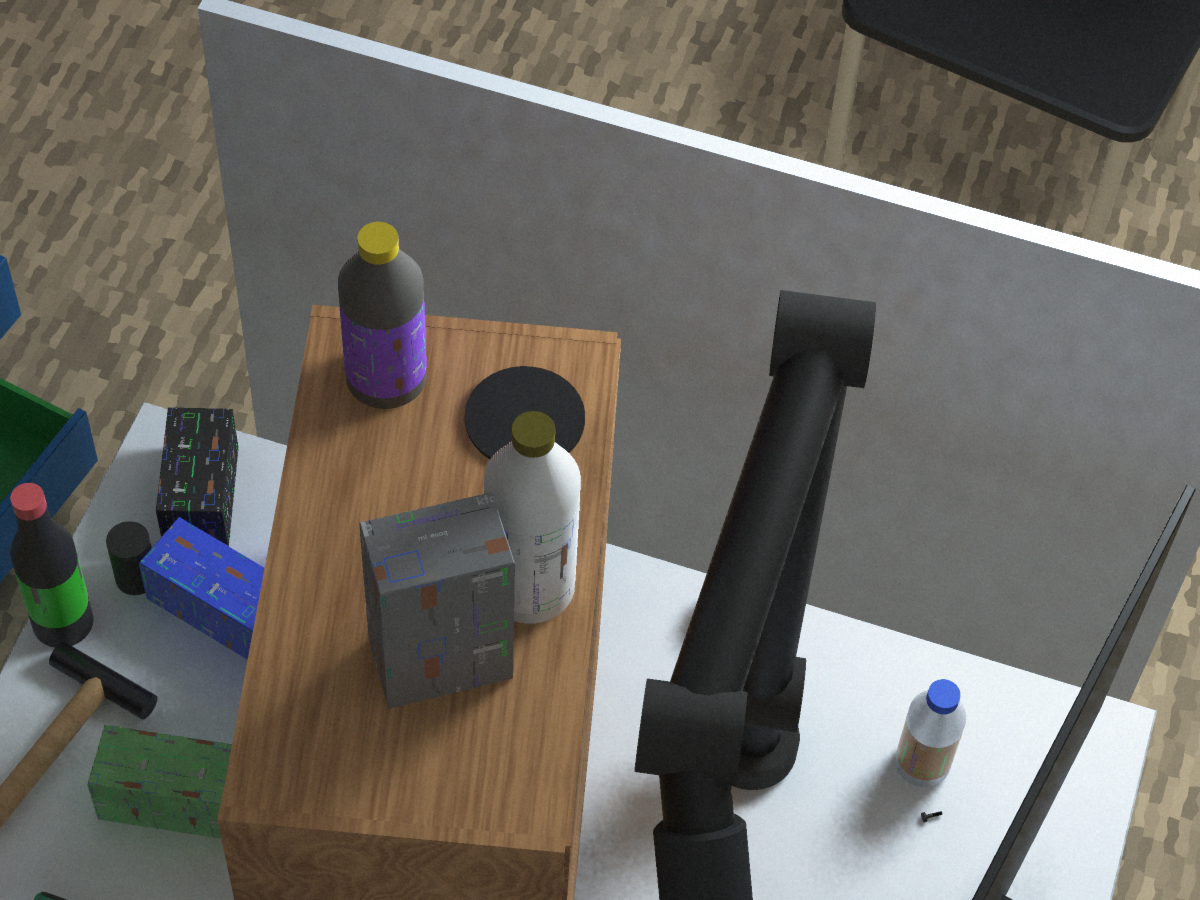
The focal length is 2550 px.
Query: what is distance between the spot at [268, 494] and the bottle at [48, 571]
Result: 29 cm
Query: Please tell me the depth of the bottle at [48, 571] as seen from the camera.
Result: 238 cm
Query: Could you work out the distance between the coaster at [517, 398] and the box at [198, 470]?
Result: 62 cm
Query: Farther one, the coaster at [517, 398] or the box at [198, 470]?
Result: the box
Query: Estimate the camera's range to the spot at [549, 801].
Result: 183 cm
